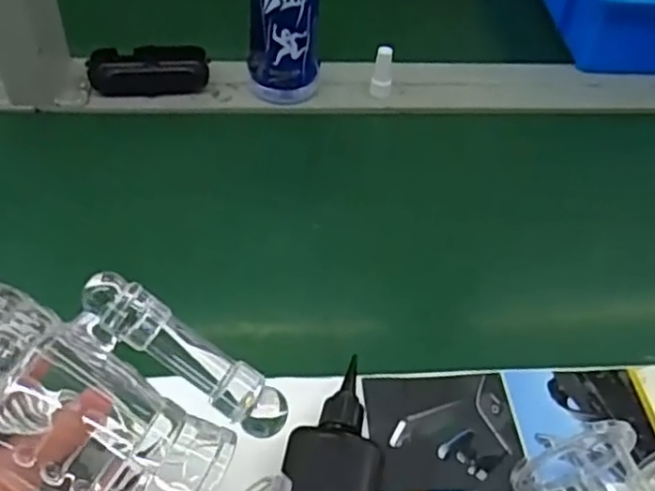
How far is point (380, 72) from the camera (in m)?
0.669
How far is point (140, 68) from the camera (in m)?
0.660
